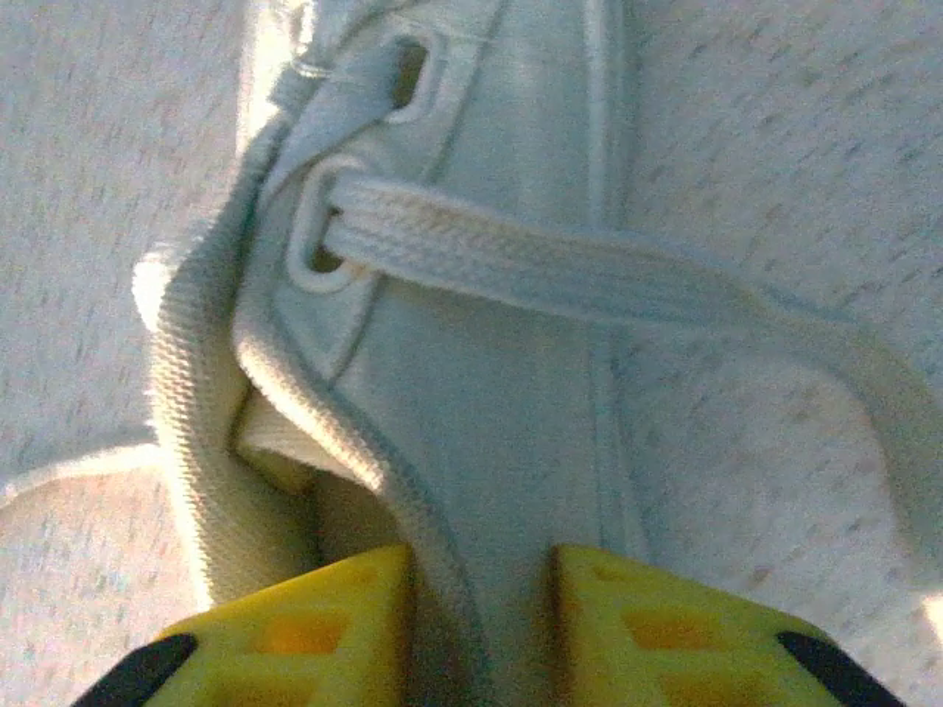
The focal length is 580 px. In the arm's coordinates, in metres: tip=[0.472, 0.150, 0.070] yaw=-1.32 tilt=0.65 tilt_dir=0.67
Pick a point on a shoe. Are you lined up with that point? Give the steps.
Shoe: at (428, 287)
Spot straight below the gripper: (482, 573)
Offset right in the picture ≈ -0.007 m
Offset up in the picture ≈ 0.047 m
Picture right, in the arm's axes = (cos(yaw), sin(yaw)) = (cos(-1.32), sin(-1.32)) = (0.248, -0.969)
Picture up, in the arm's axes = (-sin(yaw), cos(yaw)) = (0.969, 0.248)
Move = offset right × picture right + offset up × picture up = -0.007 × (0.248, -0.969) + 0.047 × (0.969, 0.248) = (0.044, 0.018) m
New position = tip + move = (0.472, 0.150) + (0.044, 0.018) = (0.516, 0.168) m
Length of the move = √(0.044² + 0.018²) = 0.048 m
Lined up (within 0.02 m)? 0.048 ≥ 0.02, so no
